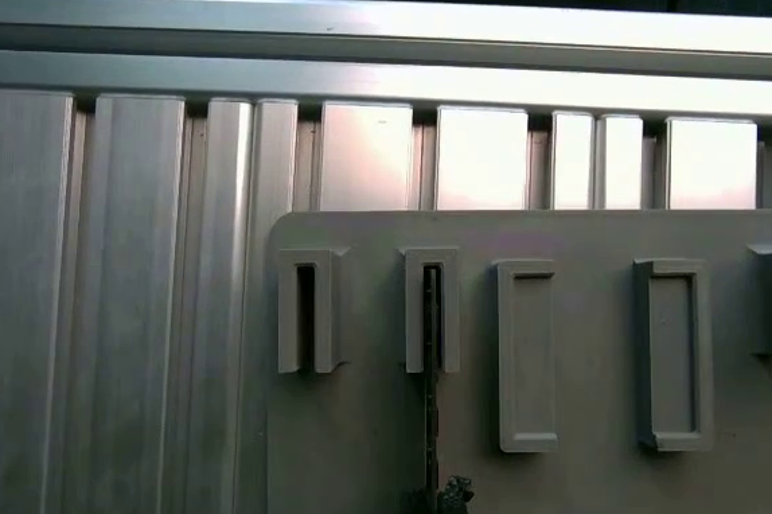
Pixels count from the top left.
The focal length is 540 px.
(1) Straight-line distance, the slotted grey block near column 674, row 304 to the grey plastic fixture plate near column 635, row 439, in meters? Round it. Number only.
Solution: 0.05
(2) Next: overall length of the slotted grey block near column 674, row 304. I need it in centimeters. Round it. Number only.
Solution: 6
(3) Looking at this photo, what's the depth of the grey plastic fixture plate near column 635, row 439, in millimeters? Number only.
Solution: 172
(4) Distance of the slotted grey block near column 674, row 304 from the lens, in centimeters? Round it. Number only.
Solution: 16
